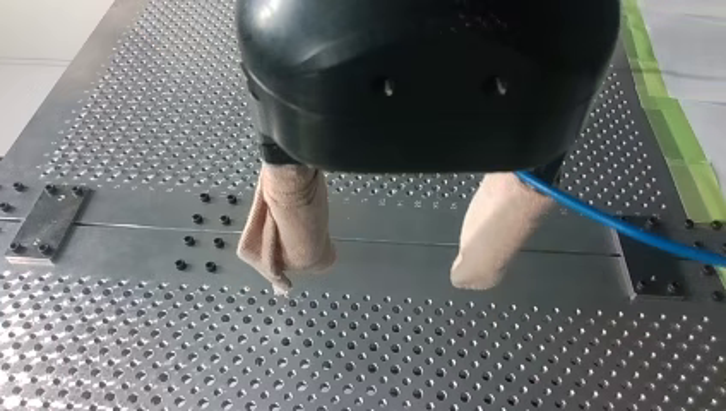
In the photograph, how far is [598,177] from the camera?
0.605 meters

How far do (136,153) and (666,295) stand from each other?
1.957 feet

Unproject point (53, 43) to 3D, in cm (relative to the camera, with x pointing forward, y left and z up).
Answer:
(76.9, 46.5, 26.3)

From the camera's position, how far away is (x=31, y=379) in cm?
44.9

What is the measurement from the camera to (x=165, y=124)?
657mm

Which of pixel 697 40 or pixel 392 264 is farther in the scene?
pixel 697 40

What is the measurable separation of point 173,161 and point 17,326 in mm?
234

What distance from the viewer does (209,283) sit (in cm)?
51.1

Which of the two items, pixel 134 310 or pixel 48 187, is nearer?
pixel 134 310

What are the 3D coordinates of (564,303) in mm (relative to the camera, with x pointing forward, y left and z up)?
(500, -187, -79)

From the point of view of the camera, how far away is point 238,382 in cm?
45.0

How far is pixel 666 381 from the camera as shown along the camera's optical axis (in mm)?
453

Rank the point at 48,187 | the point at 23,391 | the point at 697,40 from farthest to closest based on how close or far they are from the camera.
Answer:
1. the point at 697,40
2. the point at 48,187
3. the point at 23,391

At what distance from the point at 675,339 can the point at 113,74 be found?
744 millimetres

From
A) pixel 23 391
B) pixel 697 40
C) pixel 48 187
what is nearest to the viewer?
pixel 23 391

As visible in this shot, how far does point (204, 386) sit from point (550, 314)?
32.0cm

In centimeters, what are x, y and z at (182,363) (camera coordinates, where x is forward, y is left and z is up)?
(46.0, 16.5, -12.5)

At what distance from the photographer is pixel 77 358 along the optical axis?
462 millimetres

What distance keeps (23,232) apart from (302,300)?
0.305 metres

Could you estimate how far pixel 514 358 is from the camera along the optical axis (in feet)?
1.525

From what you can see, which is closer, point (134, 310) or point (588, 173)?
point (134, 310)

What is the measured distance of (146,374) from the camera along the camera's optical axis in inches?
17.88

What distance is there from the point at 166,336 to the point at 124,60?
454mm
